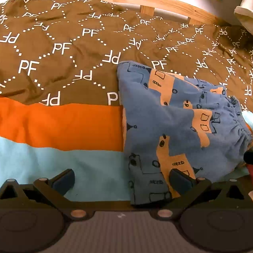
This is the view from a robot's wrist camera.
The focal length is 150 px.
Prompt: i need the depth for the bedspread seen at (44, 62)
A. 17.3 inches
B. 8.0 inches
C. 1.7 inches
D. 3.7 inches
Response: B.

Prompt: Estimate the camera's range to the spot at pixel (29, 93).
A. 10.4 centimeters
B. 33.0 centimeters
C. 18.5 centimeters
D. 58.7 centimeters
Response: C.

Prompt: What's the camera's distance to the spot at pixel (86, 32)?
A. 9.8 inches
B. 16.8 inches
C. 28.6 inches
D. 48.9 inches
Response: A.

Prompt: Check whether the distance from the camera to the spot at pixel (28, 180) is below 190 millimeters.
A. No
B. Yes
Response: B.

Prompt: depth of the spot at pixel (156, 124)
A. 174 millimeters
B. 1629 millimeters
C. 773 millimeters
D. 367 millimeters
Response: A.

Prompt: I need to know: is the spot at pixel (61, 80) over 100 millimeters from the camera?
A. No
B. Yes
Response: B.

